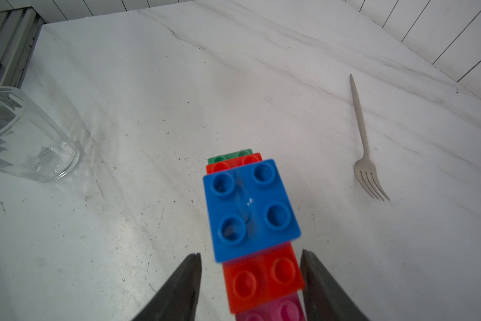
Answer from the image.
Query: Is the blue toy block within a radius of 0.02 m around the gripper fingertips? Return a boolean.
Result: False
